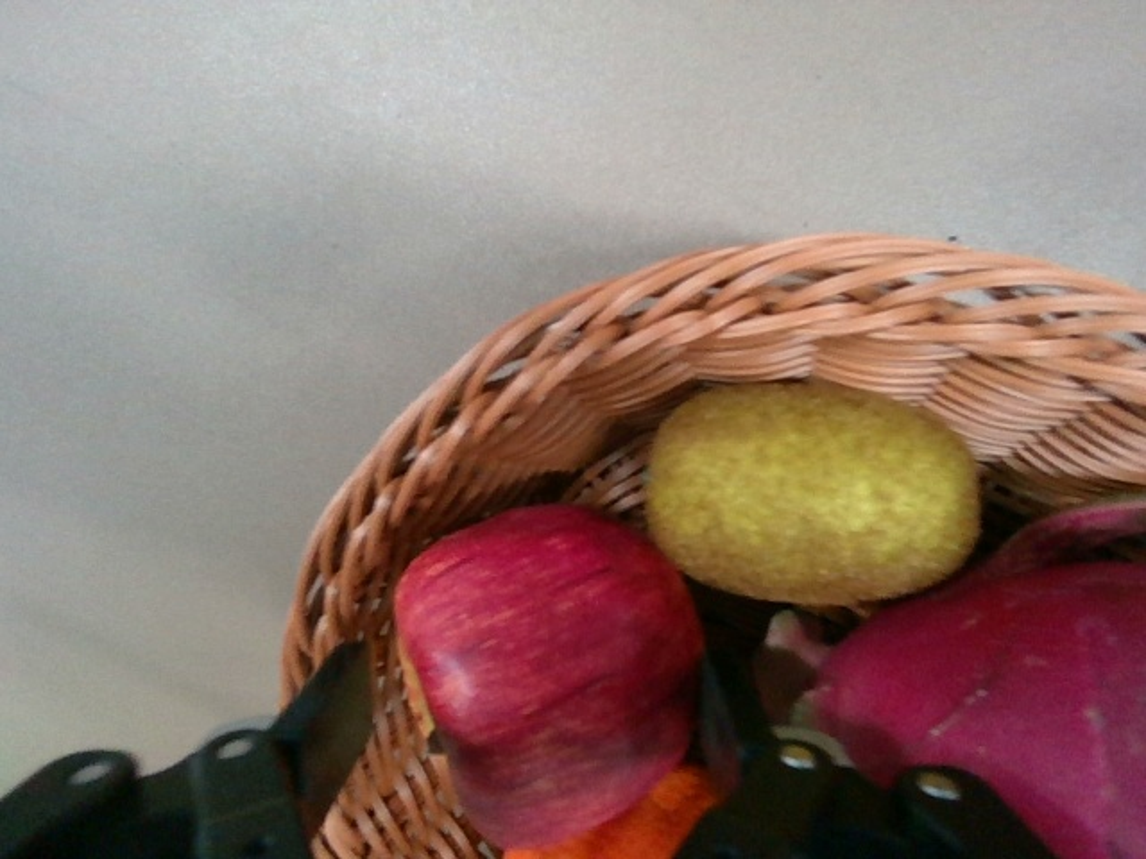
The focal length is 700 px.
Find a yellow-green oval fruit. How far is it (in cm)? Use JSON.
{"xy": [813, 493], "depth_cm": 12.8}
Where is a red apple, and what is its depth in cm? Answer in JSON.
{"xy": [548, 661], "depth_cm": 12.9}
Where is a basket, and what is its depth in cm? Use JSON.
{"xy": [536, 378], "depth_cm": 13.3}
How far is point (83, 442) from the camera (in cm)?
24.5
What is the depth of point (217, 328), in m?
0.223
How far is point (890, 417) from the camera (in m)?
0.130
